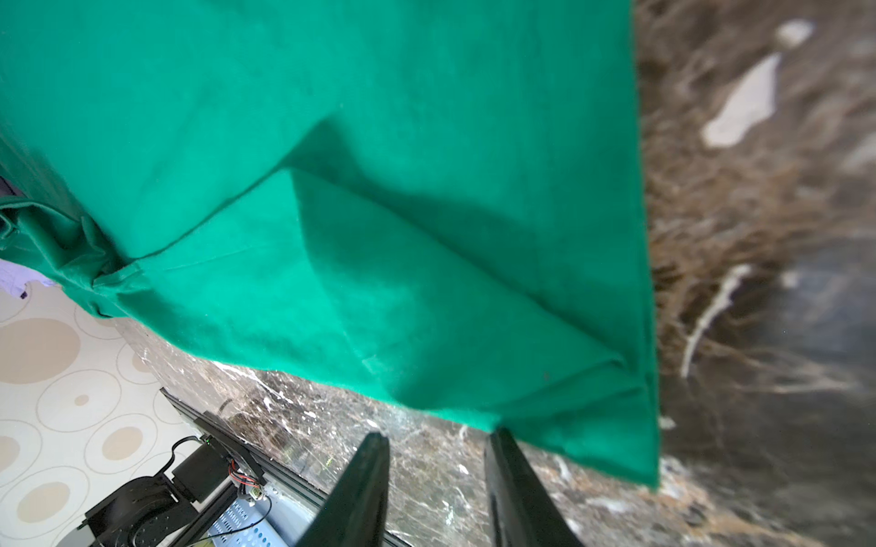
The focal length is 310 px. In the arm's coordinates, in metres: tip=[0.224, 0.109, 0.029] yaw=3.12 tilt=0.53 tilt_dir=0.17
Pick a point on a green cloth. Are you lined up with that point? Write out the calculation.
Green cloth: pixel (354, 181)
Going straight down, the gripper lands at: (457, 411)
Error right in the image ~ -0.033 m
Error up in the image ~ 0.070 m
Image right, in the arm's axes = (cos(yaw), sin(yaw)) = (cos(3.12), sin(3.12)) = (-1.000, 0.022)
Image up, in the arm's axes = (-sin(yaw), cos(yaw)) = (-0.022, -1.000)
Move = error right * image right + error up * image up = -0.033 * (-1.000, 0.022) + 0.070 * (-0.022, -1.000) = (0.031, -0.071) m
New position = tip + move = (0.224, 0.109) + (0.031, -0.071) = (0.255, 0.038) m
Distance to move = sqrt(0.031**2 + (-0.071)**2) = 0.077 m
Lined up (within 0.02 m)? 0.077 >= 0.02, so no
